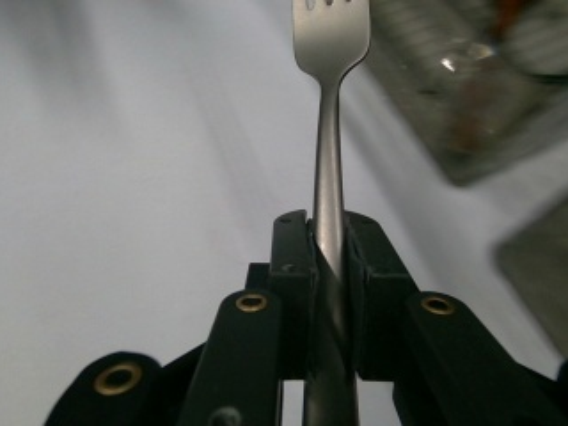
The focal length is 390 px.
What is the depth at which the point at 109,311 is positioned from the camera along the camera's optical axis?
175 millimetres

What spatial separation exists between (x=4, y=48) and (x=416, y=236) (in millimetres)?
275

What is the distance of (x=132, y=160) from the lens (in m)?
0.207

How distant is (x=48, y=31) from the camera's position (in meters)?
0.250

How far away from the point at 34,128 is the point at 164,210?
9.7 cm

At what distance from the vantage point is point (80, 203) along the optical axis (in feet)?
0.650

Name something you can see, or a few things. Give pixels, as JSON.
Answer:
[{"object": "fork handle", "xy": [329, 213]}]

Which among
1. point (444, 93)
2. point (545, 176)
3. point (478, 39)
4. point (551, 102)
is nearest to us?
point (551, 102)

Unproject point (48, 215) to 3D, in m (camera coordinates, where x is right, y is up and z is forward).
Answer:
(-0.120, -0.001, 0.196)

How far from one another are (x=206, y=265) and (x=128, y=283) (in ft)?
0.122

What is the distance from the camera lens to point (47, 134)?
21.7 centimetres

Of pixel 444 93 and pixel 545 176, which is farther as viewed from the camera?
pixel 545 176

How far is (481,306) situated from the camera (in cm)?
17.0

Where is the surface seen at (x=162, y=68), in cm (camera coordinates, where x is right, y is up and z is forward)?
(-7.4, 8.8, 23.3)

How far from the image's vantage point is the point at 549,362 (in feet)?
0.525

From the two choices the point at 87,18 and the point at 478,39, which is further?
the point at 87,18

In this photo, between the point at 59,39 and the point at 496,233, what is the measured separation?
0.922ft

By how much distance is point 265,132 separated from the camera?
211 millimetres
